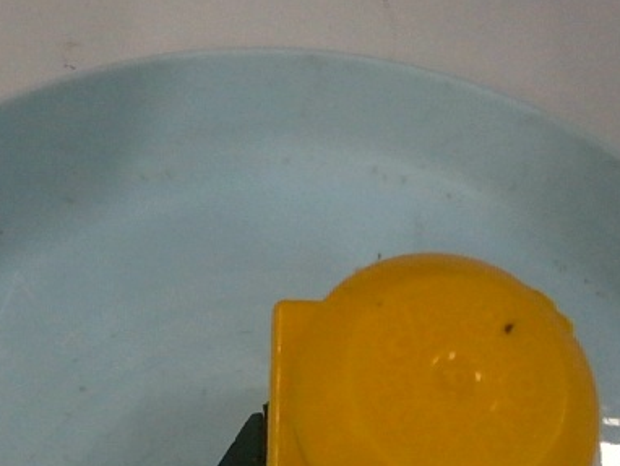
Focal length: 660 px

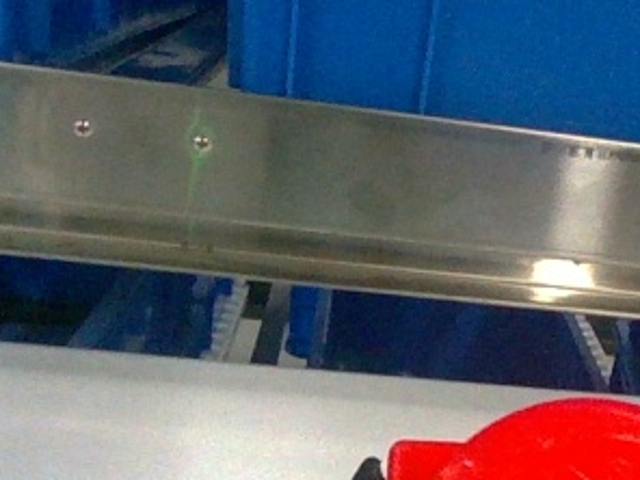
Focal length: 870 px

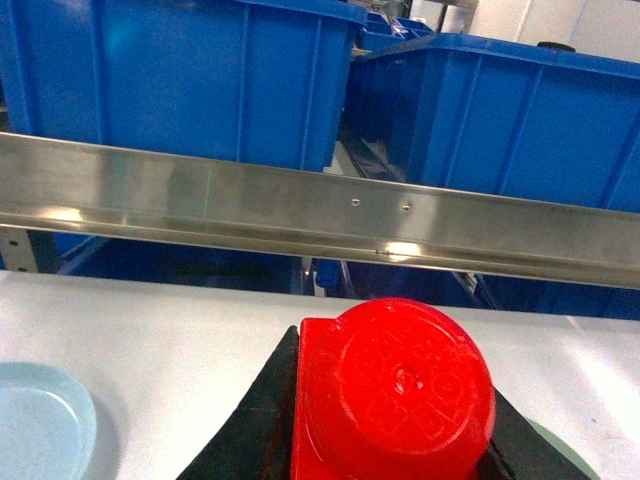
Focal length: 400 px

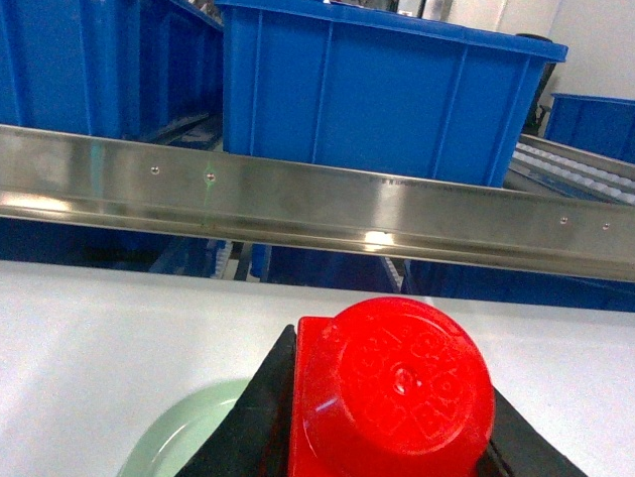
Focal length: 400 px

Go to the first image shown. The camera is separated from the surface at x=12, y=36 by 15.4 centimeters.
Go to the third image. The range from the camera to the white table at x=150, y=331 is 43.8 centimeters.
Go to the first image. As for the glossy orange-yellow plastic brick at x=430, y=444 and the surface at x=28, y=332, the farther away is the surface at x=28, y=332.
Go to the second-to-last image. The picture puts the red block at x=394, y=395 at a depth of 6.2 centimeters.
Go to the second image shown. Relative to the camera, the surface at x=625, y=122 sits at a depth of 42.4 centimeters.
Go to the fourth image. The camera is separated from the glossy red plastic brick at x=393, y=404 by 6.1 centimeters.
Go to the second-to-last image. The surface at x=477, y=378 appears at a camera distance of 6.5 centimeters.
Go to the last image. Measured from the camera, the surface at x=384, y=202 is 44.2 centimeters away.
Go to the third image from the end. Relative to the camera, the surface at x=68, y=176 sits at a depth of 44.3 centimeters.
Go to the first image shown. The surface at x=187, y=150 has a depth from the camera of 12.5 centimeters.
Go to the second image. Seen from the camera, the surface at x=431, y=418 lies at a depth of 49.7 centimeters.
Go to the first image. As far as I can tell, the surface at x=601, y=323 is 11.7 centimeters from the camera.
